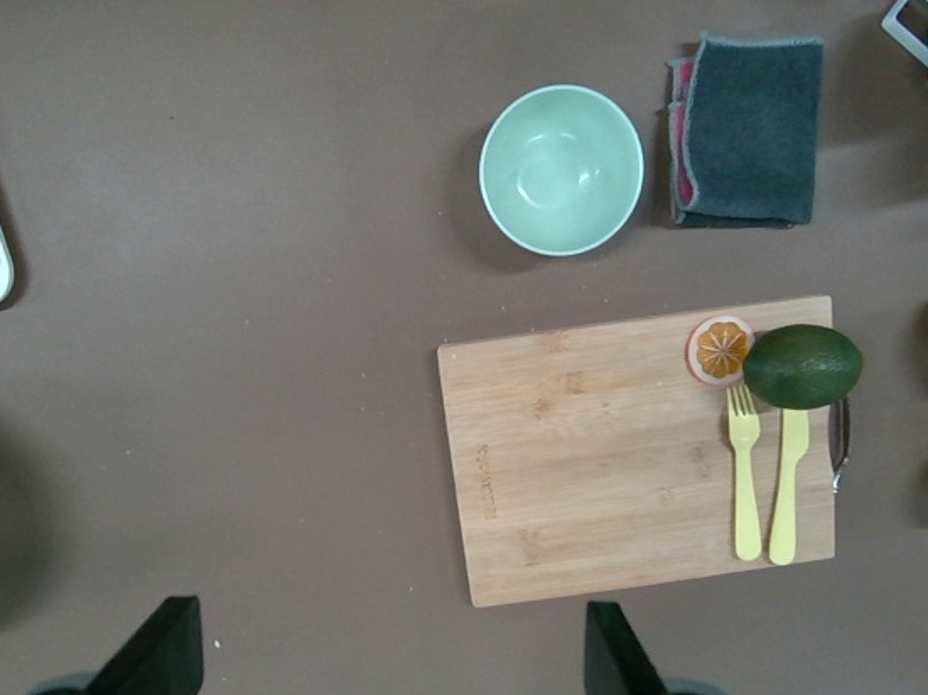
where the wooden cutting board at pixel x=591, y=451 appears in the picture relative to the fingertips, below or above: above
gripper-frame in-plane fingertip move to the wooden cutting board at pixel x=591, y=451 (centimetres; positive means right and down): [14.1, 4.7]
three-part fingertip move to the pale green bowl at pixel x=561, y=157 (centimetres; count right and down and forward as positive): [10.7, -19.2, 36.9]
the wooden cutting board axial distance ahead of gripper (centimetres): 38.9
